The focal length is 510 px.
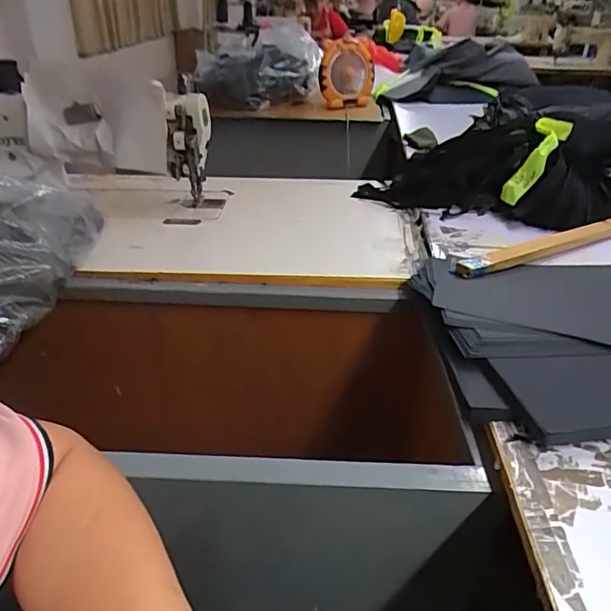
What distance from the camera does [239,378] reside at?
0.975 metres

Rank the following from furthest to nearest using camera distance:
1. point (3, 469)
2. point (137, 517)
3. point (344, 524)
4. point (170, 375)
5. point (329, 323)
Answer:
1. point (170, 375)
2. point (329, 323)
3. point (344, 524)
4. point (137, 517)
5. point (3, 469)

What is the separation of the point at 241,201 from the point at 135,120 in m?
0.288

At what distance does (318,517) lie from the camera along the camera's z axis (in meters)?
0.556

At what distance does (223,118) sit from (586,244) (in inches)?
59.46

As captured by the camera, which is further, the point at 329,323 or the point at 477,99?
the point at 477,99

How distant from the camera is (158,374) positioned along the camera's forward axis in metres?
0.994

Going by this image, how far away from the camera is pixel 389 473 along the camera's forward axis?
1.810ft

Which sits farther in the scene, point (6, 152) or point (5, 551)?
point (6, 152)

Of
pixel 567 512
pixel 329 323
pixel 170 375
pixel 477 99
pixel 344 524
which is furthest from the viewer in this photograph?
pixel 477 99

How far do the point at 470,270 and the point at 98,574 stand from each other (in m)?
0.714

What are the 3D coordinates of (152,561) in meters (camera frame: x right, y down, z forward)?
(-0.086, 0.144, 0.285)

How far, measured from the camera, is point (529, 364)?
0.628 m

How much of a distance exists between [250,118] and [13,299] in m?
1.511

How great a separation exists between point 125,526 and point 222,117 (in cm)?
198.1

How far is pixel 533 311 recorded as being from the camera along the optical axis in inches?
30.50

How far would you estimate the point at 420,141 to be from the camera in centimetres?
155.0

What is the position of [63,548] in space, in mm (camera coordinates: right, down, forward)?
(-132, 133, 277)

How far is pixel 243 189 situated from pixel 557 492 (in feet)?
3.054

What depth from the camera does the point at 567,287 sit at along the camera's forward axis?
79.4 cm

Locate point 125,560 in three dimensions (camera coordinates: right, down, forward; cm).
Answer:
(-9.9, 14.0, 27.8)

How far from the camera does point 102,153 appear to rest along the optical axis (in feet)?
3.320

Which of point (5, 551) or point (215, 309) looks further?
point (215, 309)
